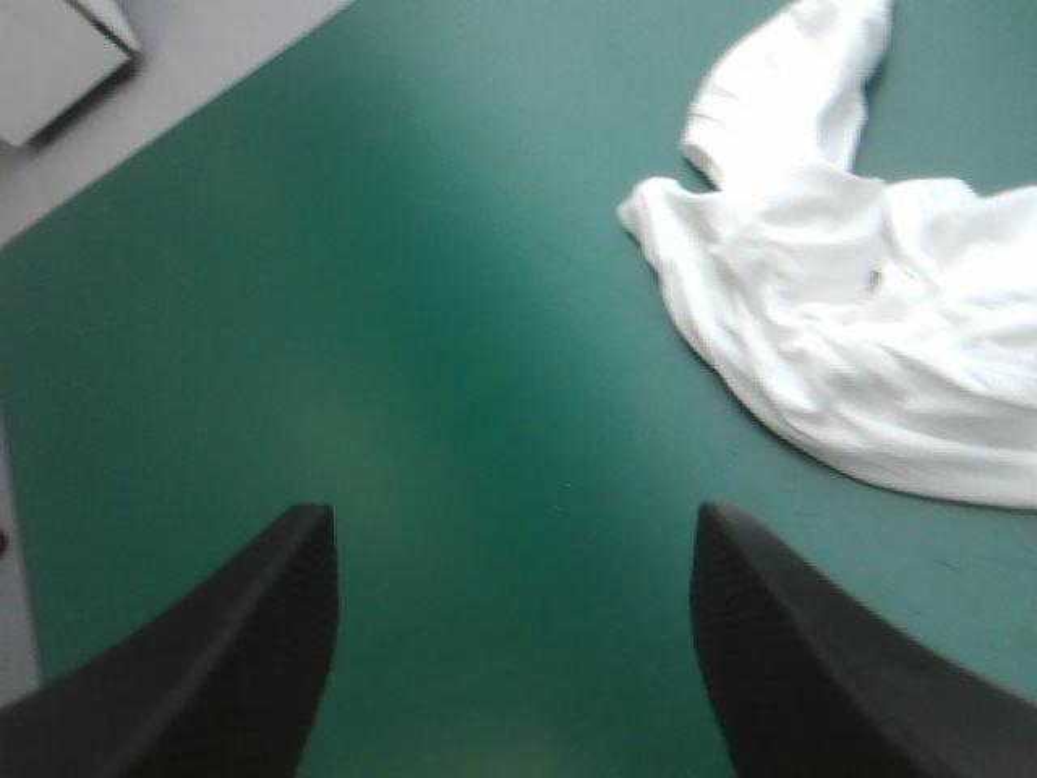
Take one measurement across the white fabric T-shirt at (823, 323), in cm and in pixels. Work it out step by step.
True size: about 15.4 cm
Edges: (734, 393), (985, 198)
Apparent size = sqrt((985 - 734)^2 + (393 - 198)^2) = 318 px
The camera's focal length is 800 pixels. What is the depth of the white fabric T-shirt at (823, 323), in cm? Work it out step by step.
Distance from the camera = focal length * true size / apparent size = 800 * 15.4 / 318 = 38.7 cm
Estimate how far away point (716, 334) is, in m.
0.424
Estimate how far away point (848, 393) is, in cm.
39.6
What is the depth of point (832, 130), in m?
0.443
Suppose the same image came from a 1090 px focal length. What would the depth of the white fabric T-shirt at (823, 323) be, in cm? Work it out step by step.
Distance from the camera = focal length * true size / apparent size = 1090 * 15.4 / 318 = 52.8 cm
